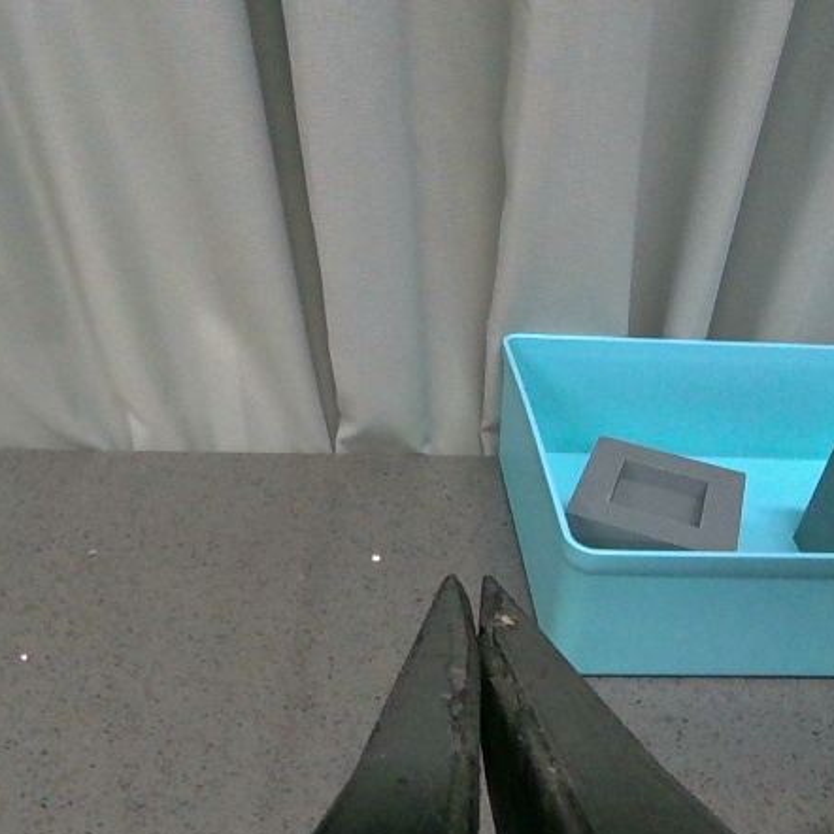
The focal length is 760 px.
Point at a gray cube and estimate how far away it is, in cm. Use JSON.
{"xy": [640, 499], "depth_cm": 44.3}
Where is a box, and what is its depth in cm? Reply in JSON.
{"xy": [695, 636], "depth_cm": 39.9}
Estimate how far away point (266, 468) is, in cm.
58.7
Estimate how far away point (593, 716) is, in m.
0.073
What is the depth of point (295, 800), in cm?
35.8
